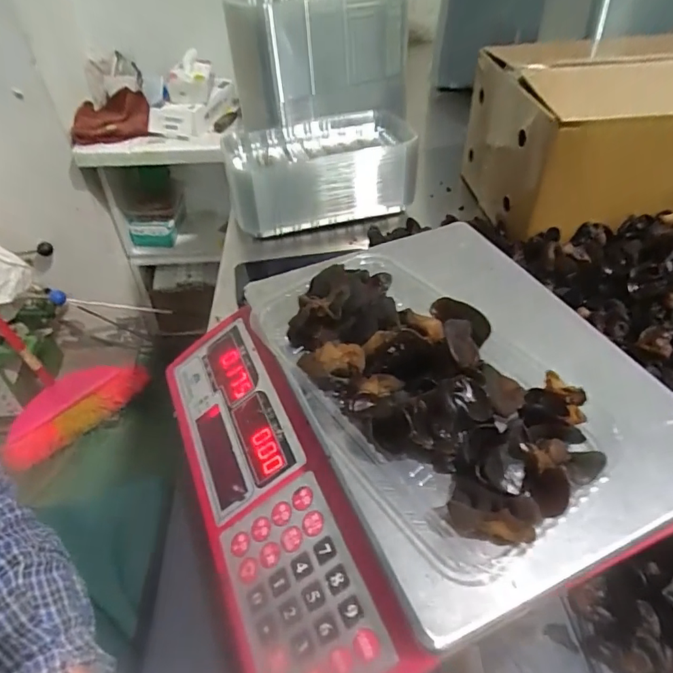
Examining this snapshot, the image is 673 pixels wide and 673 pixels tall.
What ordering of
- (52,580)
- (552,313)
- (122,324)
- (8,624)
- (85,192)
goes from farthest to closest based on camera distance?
(122,324), (85,192), (552,313), (52,580), (8,624)

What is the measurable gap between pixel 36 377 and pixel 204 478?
112.3 centimetres

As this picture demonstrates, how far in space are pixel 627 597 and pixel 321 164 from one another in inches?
19.10

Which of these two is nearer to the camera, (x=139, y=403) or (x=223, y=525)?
(x=223, y=525)

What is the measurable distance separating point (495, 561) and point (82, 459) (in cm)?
136.1

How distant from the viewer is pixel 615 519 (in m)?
0.267

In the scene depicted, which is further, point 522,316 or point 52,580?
point 522,316

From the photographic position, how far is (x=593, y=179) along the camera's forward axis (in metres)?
0.491

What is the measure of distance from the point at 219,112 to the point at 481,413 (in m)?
0.973

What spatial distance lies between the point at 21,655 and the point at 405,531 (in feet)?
0.706

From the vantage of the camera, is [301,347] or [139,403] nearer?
[301,347]

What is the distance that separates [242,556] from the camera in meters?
0.318

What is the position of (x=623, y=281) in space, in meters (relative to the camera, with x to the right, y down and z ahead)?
(0.269, -0.052, 0.465)

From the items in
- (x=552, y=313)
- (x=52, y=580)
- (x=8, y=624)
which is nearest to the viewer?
(x=8, y=624)

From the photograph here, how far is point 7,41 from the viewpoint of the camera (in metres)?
1.035

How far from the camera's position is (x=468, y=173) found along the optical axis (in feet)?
2.245

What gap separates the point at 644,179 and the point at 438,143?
395 mm

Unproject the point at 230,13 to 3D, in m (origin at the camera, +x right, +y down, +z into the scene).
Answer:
(-0.177, -0.537, 0.824)

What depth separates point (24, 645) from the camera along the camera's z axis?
26.9 centimetres

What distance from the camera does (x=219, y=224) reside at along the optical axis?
1.322 m

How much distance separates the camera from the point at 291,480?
1.074 ft

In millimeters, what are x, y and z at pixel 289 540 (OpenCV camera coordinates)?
(-29, 126, 307)

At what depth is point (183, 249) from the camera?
134.5 cm
